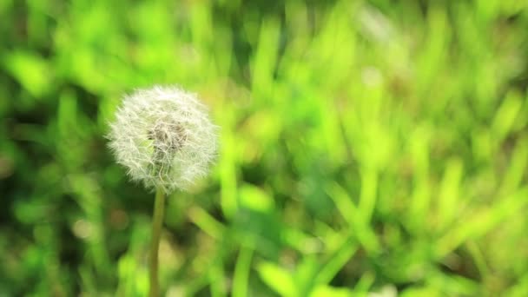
the dandelion seed width across (cm): 4.4
lens-to-dandelion seed distance (cm): 35.5
